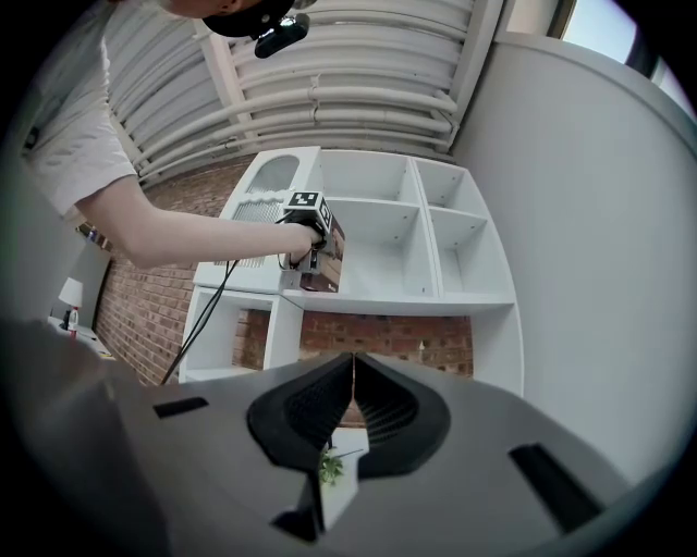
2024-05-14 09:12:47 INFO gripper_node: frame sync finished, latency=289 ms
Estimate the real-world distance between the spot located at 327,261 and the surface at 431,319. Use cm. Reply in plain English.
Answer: Looks like 52.5 cm.
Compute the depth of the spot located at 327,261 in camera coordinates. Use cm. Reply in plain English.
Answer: Somewhere near 43.9 cm.
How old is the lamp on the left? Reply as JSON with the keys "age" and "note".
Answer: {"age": null, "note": "The photo can't show how old the lamp is."}
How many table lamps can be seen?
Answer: One lamp
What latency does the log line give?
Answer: 289 ms
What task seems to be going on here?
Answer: A person seems to be using a hand-held gripper to place or pick up something at a white shelf unit.
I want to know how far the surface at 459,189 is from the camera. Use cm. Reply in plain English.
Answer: I'd estimate 65.6 cm.
